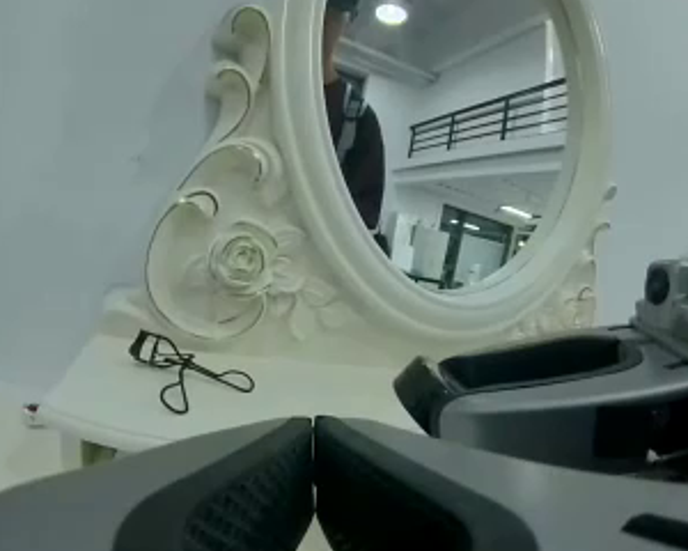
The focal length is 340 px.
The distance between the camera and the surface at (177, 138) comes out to 29.5 centimetres.
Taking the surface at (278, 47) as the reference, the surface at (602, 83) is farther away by 18.9 centimetres.
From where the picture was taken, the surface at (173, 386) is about 23.4 centimetres away.
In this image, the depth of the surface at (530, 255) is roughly 49.4 centimetres.
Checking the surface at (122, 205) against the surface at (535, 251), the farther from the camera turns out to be the surface at (535, 251).
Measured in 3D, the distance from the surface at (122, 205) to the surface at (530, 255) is 53.3 centimetres.
